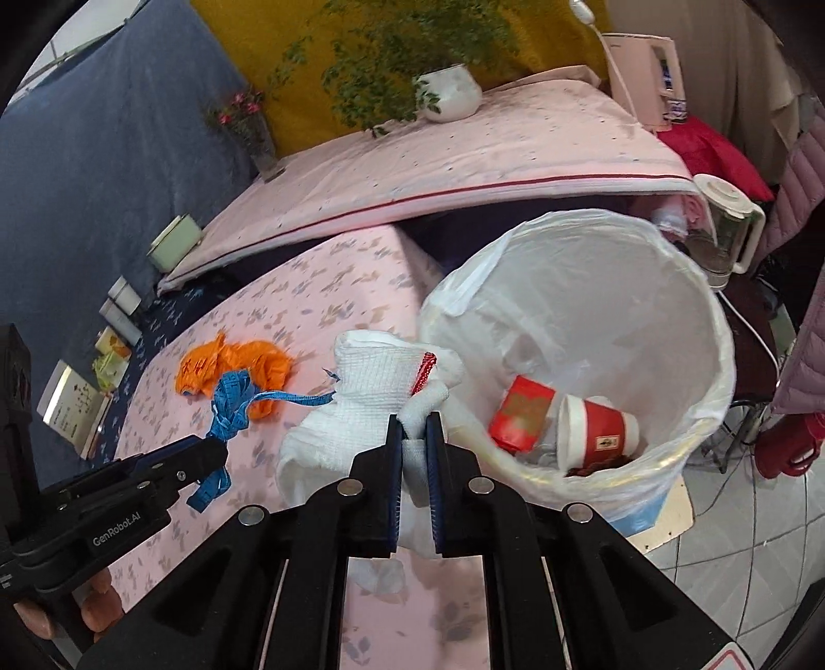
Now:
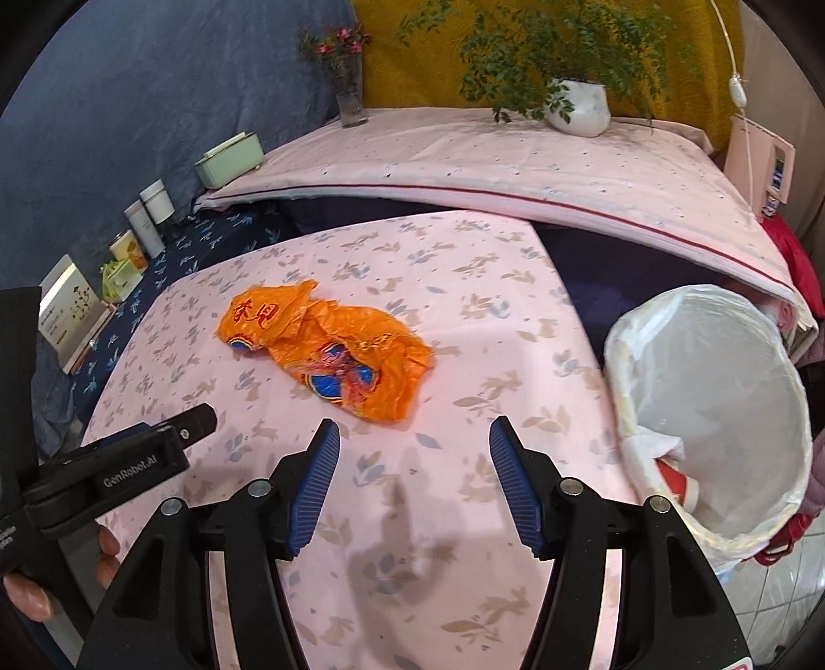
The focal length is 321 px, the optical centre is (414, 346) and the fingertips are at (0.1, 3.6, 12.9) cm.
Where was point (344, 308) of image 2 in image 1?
[244, 347]
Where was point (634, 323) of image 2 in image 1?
[448, 283]
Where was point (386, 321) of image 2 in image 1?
[265, 348]
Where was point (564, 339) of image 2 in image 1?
[392, 319]
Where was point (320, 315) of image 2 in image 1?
[226, 356]
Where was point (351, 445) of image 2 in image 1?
[249, 441]
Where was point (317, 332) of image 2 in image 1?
[229, 369]
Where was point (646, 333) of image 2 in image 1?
[467, 287]
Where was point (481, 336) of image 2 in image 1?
[329, 338]
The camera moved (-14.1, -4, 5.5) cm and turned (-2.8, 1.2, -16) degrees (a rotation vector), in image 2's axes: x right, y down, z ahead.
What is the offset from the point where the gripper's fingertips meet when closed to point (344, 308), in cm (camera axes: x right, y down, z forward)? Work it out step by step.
Match in image 1: (244, 347)
Lens distortion: too large to triangulate
Estimated depth: about 28.9 cm
Right of the camera: about -6.5 cm
Down from the camera: about -3.5 cm
Offset = (right, down, depth) - fingertips = (-6.5, -3.5, 28.9) - (0.1, 3.6, 12.9) = (-6.6, -7.1, 16.0) cm
Between the fingers? no
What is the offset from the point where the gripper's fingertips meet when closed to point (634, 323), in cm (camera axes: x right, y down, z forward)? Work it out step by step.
Match in image 1: (448, 283)
Lens distortion: too large to triangulate
Estimated depth: about 21.8 cm
Right of the camera: about 18.2 cm
Down from the camera: about -1.9 cm
Offset = (right, down, depth) - fingertips = (18.2, -1.9, 21.8) - (0.1, 3.6, 12.9) = (18.1, -5.5, 8.9) cm
Between the fingers? no
